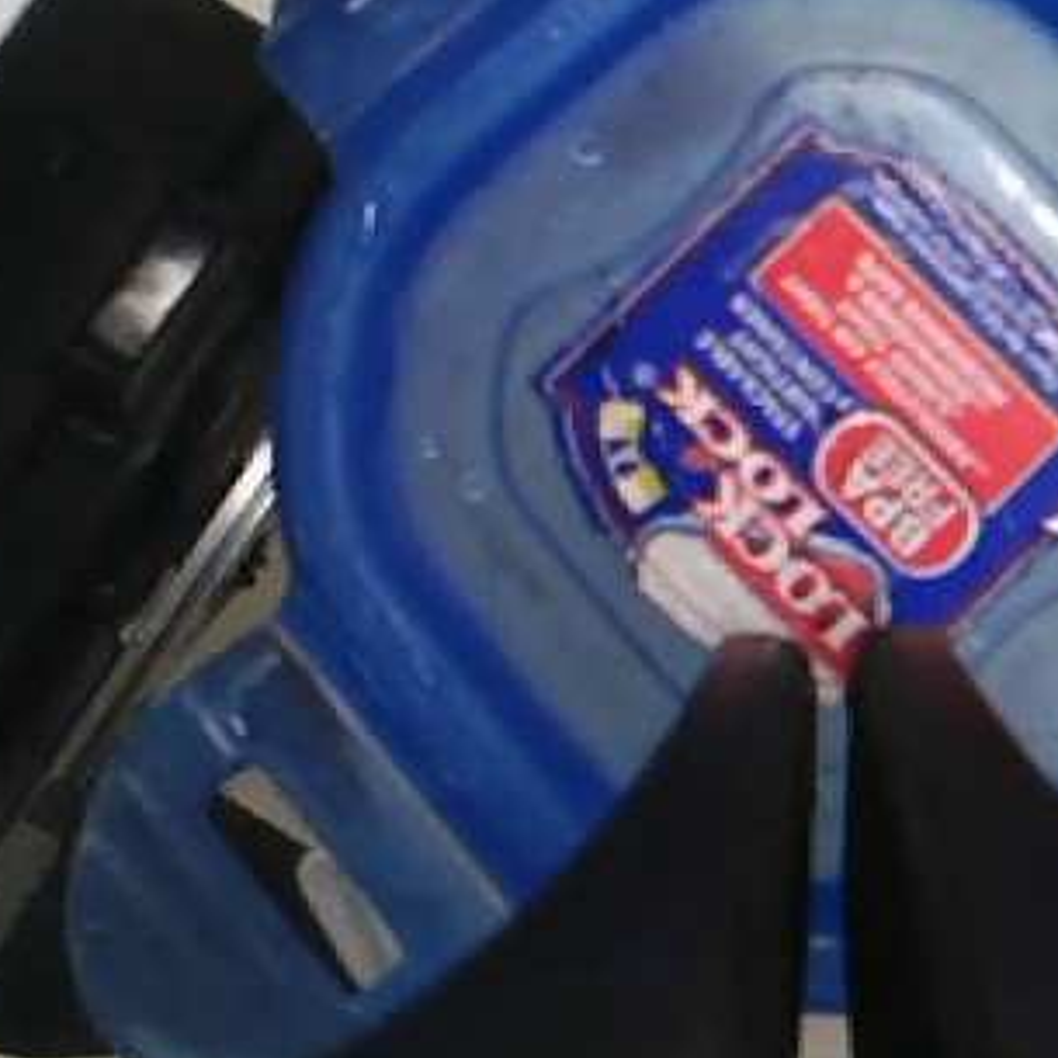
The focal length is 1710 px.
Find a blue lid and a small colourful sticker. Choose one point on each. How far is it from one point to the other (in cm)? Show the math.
Blue lid: pixel (830, 248), depth ≈ 13.3 cm
Small colourful sticker: pixel (837, 414), depth ≈ 13.0 cm
Gap across the image ≈ 1.3 cm
Depth gap = 13.3 - 13.0 = 0.3 cm
Straight-line distance = √(gap across the image² + depth gap²) = √(1.3² + 0.3²) = 1.3 cm
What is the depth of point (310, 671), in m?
0.129
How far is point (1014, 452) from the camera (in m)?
0.129
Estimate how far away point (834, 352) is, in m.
0.131
